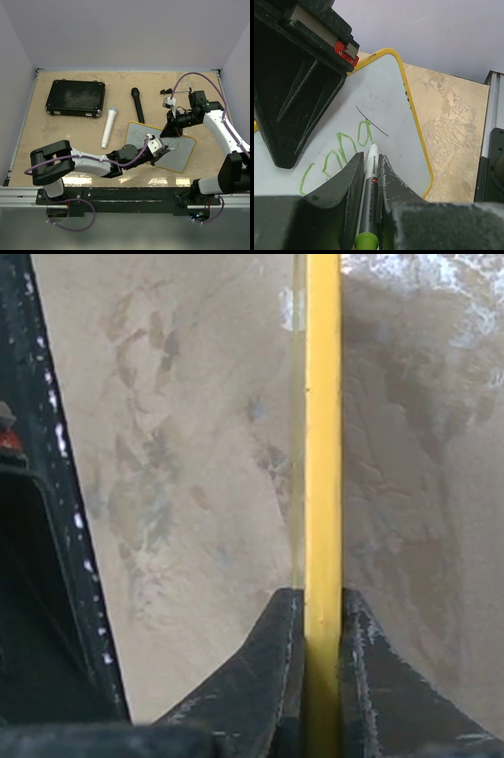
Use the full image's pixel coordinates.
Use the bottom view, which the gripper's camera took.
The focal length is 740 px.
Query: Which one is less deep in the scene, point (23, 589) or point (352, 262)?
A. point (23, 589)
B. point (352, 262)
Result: A
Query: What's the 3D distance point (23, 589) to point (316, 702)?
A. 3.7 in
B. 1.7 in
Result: A
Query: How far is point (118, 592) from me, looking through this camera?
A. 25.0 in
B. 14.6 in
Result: B
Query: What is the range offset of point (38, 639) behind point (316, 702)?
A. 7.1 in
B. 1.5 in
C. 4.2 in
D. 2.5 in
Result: D
